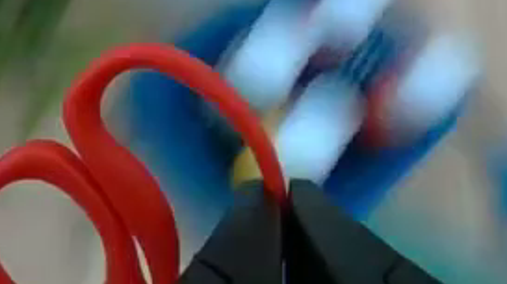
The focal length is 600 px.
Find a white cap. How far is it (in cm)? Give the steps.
Position in the image: (324, 119)
Edge pixels: (288, 110), (344, 147)
Span in the image = √((344 - 288)² + (147 - 110)²) = 67 px
True span ≈ 2.6 cm
Distance from the camera = focal length · true span / span in the image = 600 · 2.6 / 67 = 23.3 cm
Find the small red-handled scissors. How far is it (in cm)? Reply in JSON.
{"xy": [101, 177], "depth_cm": 10.2}
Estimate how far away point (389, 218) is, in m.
0.336
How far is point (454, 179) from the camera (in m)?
0.358
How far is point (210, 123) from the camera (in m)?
0.265
